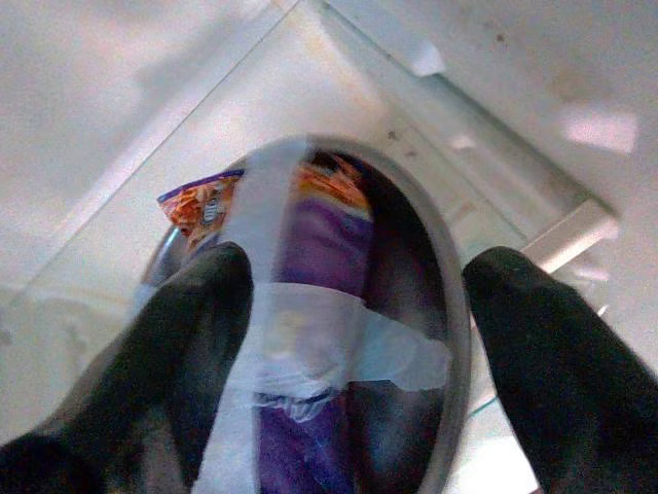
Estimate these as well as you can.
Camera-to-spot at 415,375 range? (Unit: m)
Around 0.140 metres.
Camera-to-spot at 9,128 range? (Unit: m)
Around 0.245 metres.
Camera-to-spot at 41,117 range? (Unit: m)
Around 0.249 metres.
